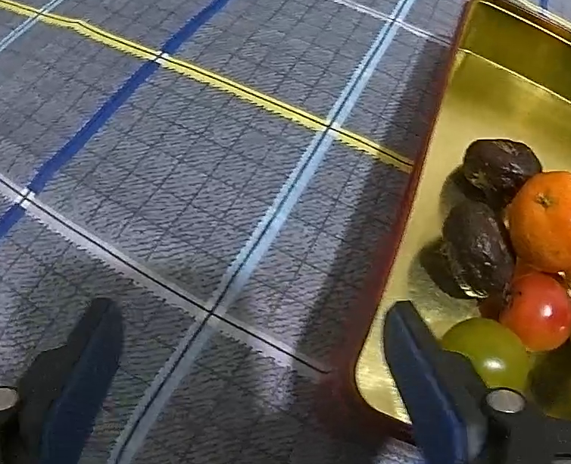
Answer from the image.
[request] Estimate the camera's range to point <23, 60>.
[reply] 23.1 cm
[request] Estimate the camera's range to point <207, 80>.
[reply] 23.4 cm
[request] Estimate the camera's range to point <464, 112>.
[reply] 24.1 cm
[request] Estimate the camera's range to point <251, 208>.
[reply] 20.2 cm
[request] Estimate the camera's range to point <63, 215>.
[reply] 19.0 cm
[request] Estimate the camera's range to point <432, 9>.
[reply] 28.9 cm
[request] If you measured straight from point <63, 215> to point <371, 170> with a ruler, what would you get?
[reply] 14.4 cm
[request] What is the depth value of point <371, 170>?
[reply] 21.8 cm
